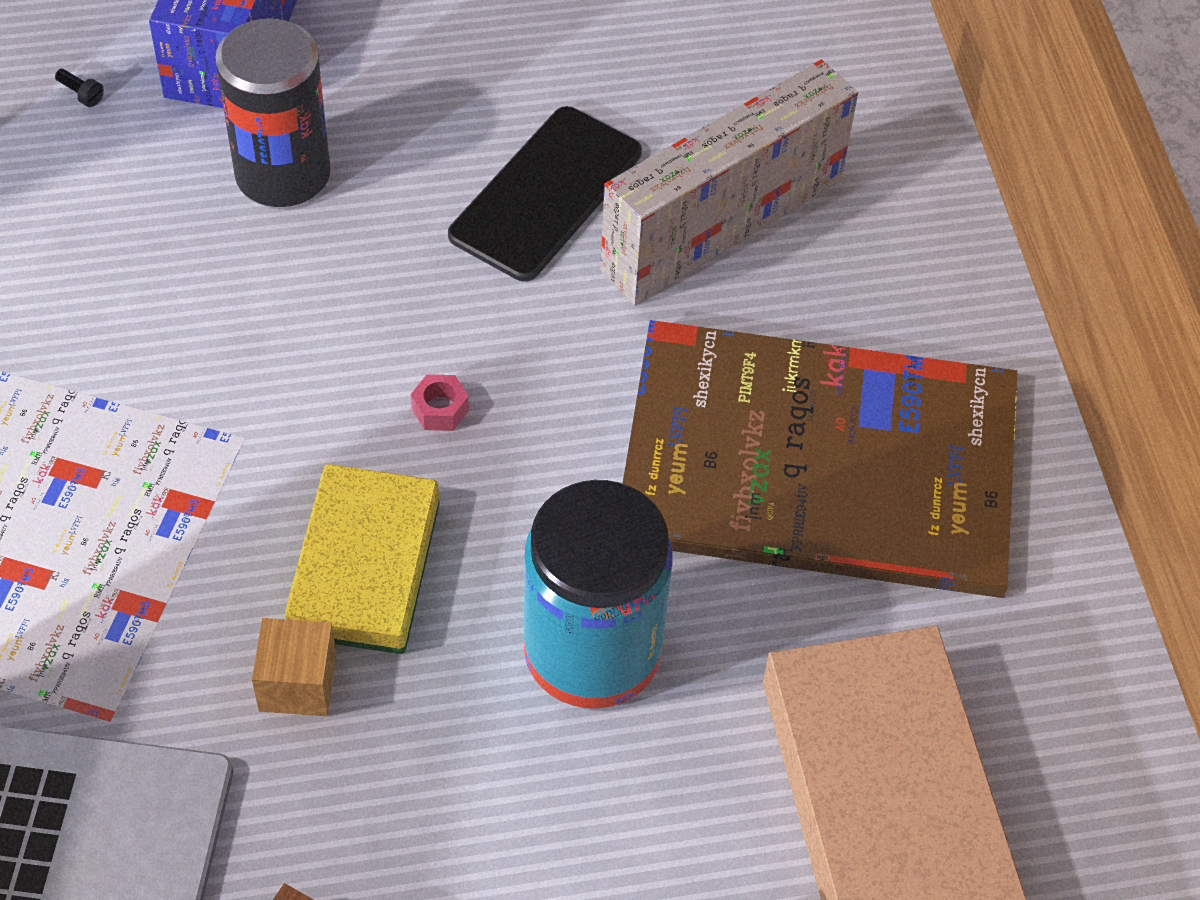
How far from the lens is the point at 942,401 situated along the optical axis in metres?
1.39

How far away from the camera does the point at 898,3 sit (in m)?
1.61

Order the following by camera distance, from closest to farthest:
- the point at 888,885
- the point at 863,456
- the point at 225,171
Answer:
the point at 888,885 → the point at 863,456 → the point at 225,171

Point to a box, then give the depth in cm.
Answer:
(726, 181), 140.5 cm

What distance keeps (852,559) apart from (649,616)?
0.590 feet

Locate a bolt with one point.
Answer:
[84,89]

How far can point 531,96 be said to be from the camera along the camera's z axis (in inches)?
60.83

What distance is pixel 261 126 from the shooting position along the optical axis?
140.7 cm

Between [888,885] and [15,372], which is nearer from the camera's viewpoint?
[888,885]

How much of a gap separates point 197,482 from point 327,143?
0.871 feet

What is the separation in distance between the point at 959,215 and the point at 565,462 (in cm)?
34.4

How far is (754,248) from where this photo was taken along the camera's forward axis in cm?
147.5

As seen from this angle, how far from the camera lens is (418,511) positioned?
4.327 feet

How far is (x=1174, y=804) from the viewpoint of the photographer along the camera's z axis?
1256 mm

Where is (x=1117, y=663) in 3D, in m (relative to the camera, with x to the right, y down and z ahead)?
(0.314, 0.129, 1.306)

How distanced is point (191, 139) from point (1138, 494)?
27.17 inches

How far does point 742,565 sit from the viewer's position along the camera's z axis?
1.33 m

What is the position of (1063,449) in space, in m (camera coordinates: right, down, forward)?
(0.299, 0.000, 1.392)

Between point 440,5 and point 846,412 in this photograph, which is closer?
point 846,412
